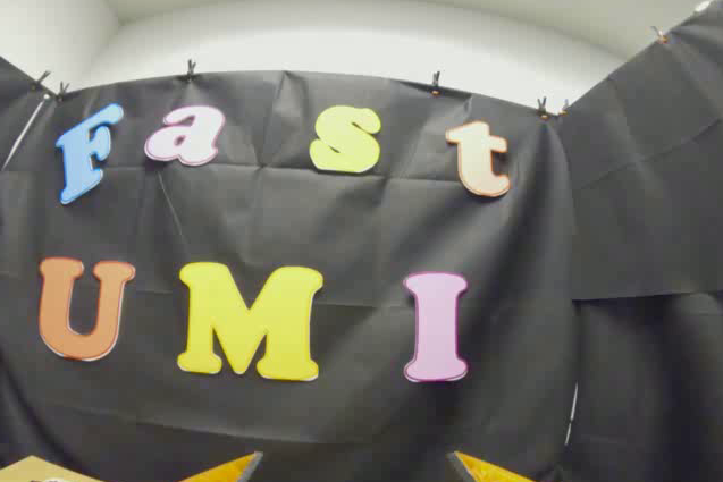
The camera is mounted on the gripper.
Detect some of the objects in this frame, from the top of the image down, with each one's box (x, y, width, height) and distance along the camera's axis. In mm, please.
1. blue letter F: [57, 103, 67, 102], 822 mm
2. orange letter U: [39, 257, 96, 104], 778 mm
3. yellow letter M: [177, 262, 146, 119], 879 mm
4. pink letter I: [404, 272, 64, 110], 915 mm

